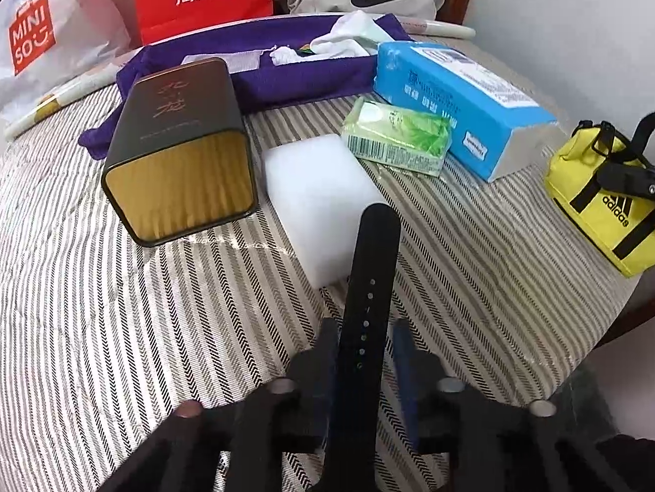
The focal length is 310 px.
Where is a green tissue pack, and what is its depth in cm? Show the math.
Pixel: (399, 136)
Opposite edges: (343, 124), (448, 149)
Size in the image = √((448 − 343)² + (149 − 124)²) = 108 px
Physical size ≈ 7.5 cm
Depth = focal length × physical size ÷ size in the image = 310 × 7.5 ÷ 108 = 21.5 cm
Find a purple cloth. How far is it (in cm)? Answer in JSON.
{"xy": [295, 74], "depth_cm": 23.0}
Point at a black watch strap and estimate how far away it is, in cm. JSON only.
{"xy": [370, 283], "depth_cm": 13.2}
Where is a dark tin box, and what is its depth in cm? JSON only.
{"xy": [181, 144], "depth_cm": 11.6}
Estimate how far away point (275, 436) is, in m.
0.06
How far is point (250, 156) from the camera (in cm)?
14.3
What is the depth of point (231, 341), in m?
0.13
